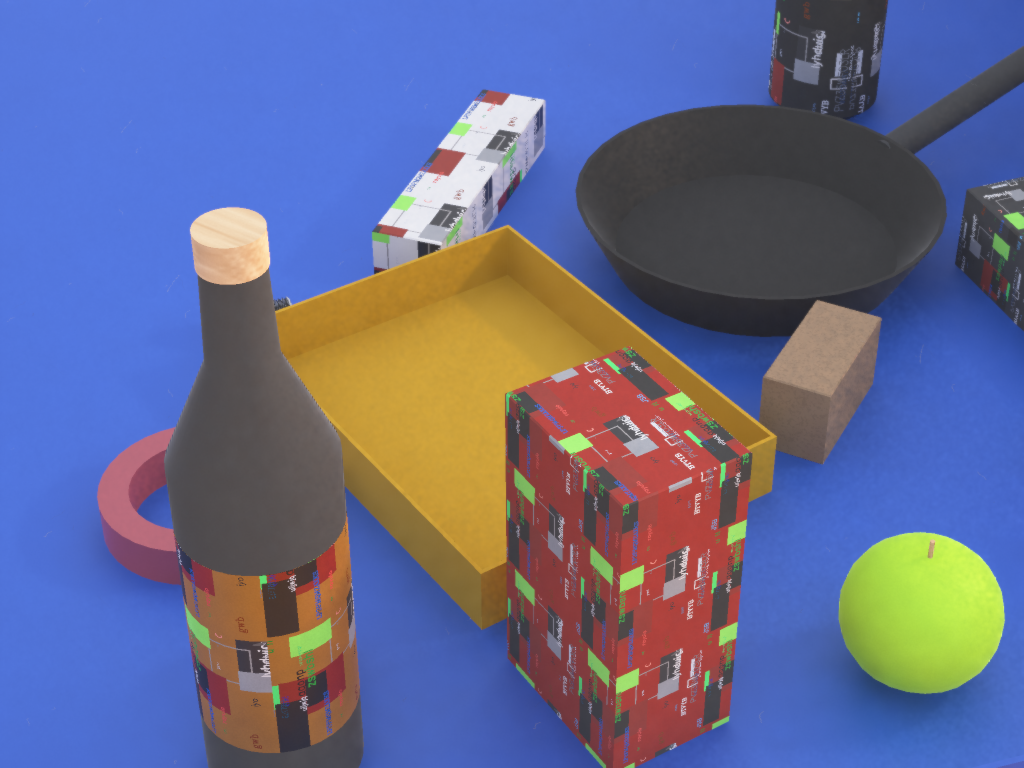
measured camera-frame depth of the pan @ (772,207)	1338 mm
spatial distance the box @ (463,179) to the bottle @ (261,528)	528 mm
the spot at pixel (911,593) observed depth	938 mm
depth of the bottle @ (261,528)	816 mm
